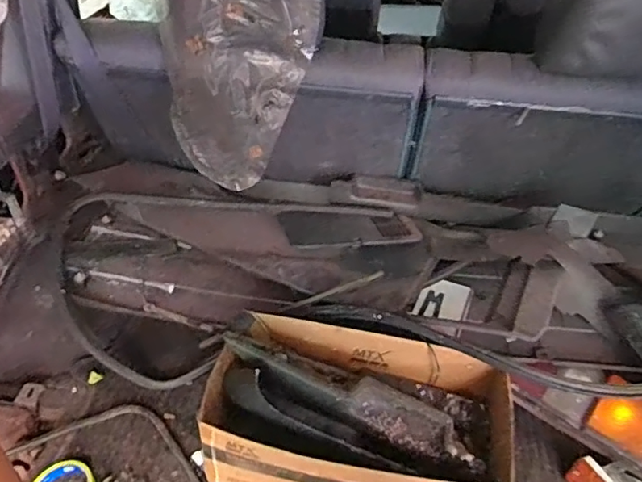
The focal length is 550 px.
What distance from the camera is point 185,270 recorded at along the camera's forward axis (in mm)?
1032

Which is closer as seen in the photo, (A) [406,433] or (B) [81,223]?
(A) [406,433]

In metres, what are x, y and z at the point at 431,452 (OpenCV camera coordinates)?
(0.152, 0.290, 0.755)

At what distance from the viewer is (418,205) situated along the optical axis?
1106mm

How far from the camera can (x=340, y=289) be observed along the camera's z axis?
36.59 inches

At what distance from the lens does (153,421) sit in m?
0.884

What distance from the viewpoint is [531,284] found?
0.860m

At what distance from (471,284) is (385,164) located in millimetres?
290

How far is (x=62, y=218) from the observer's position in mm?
1057

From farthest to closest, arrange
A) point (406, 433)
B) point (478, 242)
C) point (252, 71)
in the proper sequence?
point (478, 242)
point (252, 71)
point (406, 433)

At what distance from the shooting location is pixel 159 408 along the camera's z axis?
90.4cm

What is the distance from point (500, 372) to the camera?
818 millimetres

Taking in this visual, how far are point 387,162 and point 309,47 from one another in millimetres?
307

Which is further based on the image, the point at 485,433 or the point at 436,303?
the point at 436,303

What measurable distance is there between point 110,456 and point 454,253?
0.668m

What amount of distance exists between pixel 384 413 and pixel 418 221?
0.456 meters

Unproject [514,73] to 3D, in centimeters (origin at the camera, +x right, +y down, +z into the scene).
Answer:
(31.4, -27.1, 88.1)

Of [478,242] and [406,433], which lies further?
[478,242]

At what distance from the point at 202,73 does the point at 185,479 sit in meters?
0.627

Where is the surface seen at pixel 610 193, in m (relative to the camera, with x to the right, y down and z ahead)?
(0.605, -0.099, 1.133)

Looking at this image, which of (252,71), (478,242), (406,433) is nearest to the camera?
(406,433)

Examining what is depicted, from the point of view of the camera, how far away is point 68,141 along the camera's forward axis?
1172mm

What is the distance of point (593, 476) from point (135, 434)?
2.252 ft
